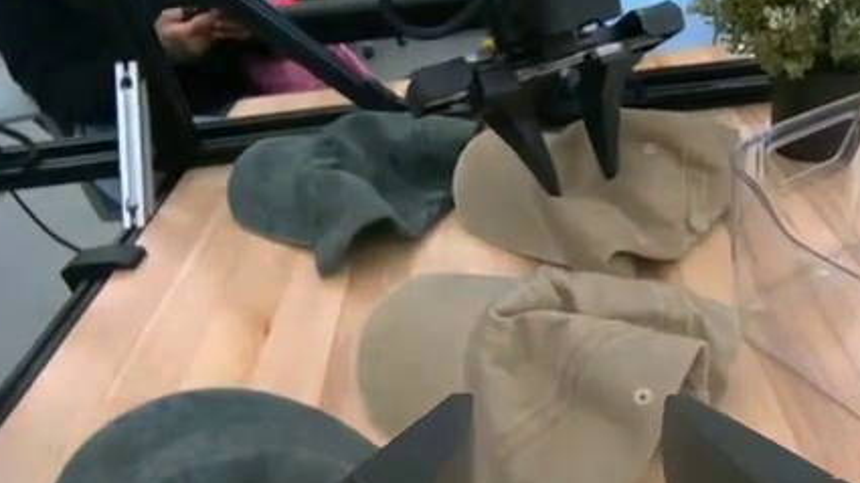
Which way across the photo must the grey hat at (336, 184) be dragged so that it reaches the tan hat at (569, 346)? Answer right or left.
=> right
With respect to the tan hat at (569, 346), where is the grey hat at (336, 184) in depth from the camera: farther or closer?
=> farther
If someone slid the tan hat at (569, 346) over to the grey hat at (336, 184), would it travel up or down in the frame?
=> up
